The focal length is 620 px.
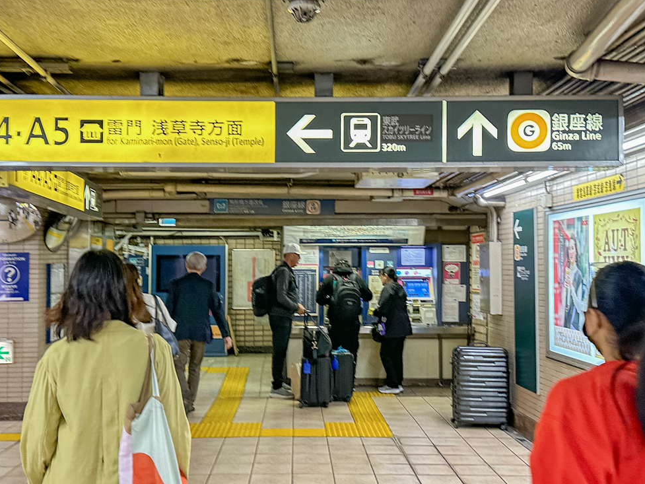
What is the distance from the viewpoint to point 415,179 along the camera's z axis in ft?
21.5

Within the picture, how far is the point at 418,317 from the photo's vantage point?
9.41 meters

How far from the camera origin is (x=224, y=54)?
373 centimetres

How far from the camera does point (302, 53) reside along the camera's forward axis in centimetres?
374

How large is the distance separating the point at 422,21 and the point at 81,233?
559cm

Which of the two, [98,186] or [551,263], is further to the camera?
[98,186]

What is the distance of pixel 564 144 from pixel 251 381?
262 inches

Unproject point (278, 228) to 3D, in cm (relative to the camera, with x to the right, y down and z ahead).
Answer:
(-80, -25, 1117)

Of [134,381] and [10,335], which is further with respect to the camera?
[10,335]

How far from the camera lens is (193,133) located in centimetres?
354

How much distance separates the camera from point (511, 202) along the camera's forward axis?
7.22 meters

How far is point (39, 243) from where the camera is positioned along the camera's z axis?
716 centimetres

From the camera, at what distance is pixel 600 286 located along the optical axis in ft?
5.04

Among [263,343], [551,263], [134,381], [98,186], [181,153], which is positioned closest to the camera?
[134,381]

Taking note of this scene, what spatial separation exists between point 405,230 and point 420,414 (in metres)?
2.96

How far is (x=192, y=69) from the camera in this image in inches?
158

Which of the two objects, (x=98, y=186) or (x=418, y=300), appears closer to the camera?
(x=98, y=186)

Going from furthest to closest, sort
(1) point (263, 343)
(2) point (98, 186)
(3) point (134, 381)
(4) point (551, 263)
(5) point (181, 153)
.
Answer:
1. (1) point (263, 343)
2. (2) point (98, 186)
3. (4) point (551, 263)
4. (5) point (181, 153)
5. (3) point (134, 381)

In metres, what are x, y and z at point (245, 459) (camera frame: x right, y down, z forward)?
(-0.70, 1.94, 5.55)

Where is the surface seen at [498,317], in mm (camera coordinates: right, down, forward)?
(2060, 885, 7447)

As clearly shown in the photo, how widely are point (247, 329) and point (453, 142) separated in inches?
344

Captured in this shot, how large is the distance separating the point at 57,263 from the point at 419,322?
16.9 ft

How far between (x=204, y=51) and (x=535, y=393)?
472 cm
